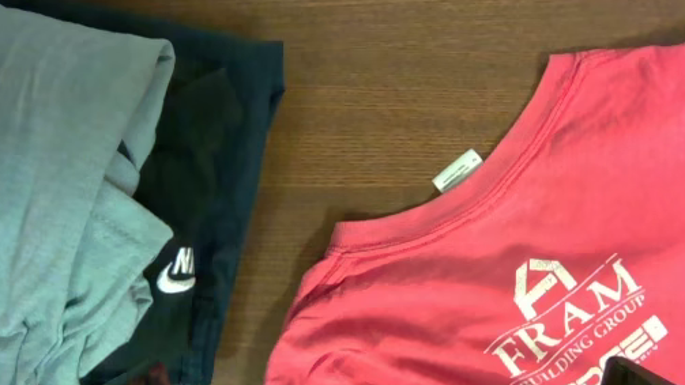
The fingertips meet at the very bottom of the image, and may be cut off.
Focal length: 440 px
the shirt at pixel (623, 244) distance (gripper tips)	239 mm
sensor-to-grey garment at pixel (59, 83) distance	196 mm
lateral gap from the fingertips to the small white swoosh at pixel (172, 286)	left 115 mm
tool tip to the dark garment at pixel (207, 150) along axis	158 mm
the grey garment at pixel (59, 83) L/R of the gripper	left
gripper advance to level with the small white swoosh at pixel (172, 286)	126 mm
L/R of the dark garment at pixel (207, 150) w.r.t. gripper	left
